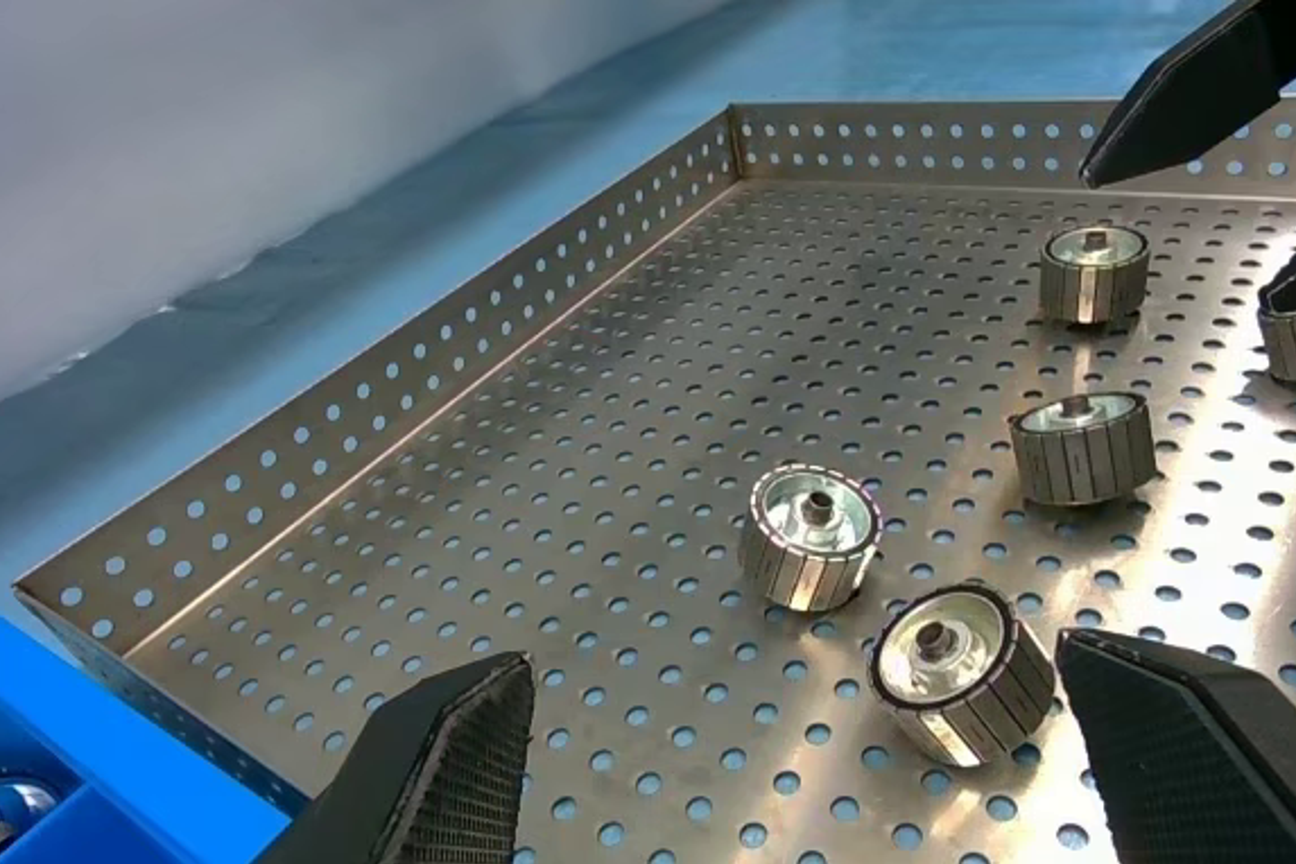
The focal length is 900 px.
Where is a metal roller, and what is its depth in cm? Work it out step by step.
Location: (813, 525)
Opposite edges: (792, 609), (827, 469)
Apparent size = √((827 − 792)² + (609 − 469)²) = 144 px
True size ≈ 4.5 cm
Distance = focal length × true size / apparent size = 900 × 4.5 / 144 = 28.1 cm
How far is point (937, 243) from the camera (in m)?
0.444
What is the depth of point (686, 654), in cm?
28.0
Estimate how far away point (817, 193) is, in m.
0.514
